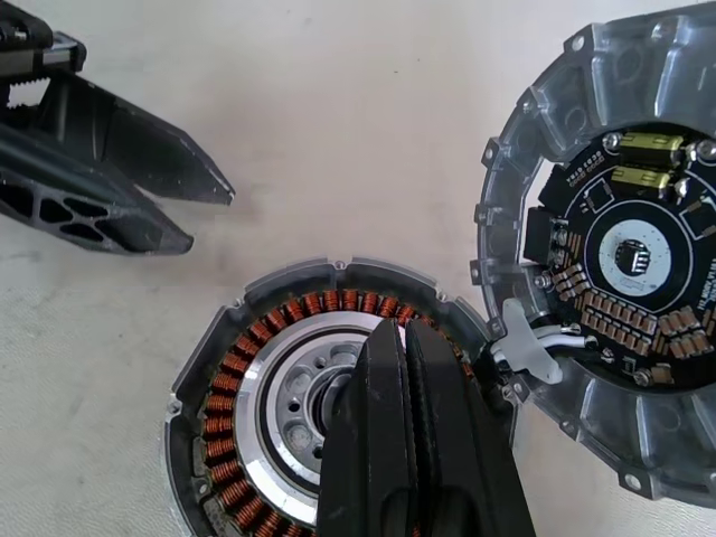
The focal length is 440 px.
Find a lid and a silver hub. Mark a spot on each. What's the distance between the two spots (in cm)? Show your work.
Lid: at (627, 258), depth ≈ 9.1 cm
Silver hub: at (269, 380), depth ≈ 12.3 cm
Difference in the image plane ≈ 8.7 cm
Depth difference = 12.3 - 9.1 = 3.2 cm
Distance = √(difference in the image plane² + depth difference²) = √(8.7² + 3.2²) = 9.3 cm
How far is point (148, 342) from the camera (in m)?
0.153
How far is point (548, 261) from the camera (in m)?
0.109
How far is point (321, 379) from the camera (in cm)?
12.4
